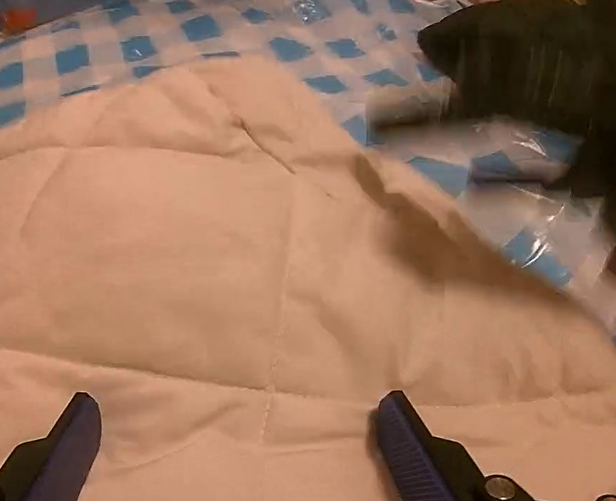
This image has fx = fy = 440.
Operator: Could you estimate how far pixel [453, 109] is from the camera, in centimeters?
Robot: 13.6 centimetres
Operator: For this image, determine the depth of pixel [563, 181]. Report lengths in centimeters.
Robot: 20.2 centimetres
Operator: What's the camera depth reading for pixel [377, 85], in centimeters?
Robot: 62.9 centimetres
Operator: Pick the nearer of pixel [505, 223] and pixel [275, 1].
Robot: Pixel [505, 223]
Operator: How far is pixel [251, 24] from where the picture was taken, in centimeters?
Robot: 69.0 centimetres
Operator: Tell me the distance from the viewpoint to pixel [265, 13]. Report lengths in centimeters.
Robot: 71.8 centimetres
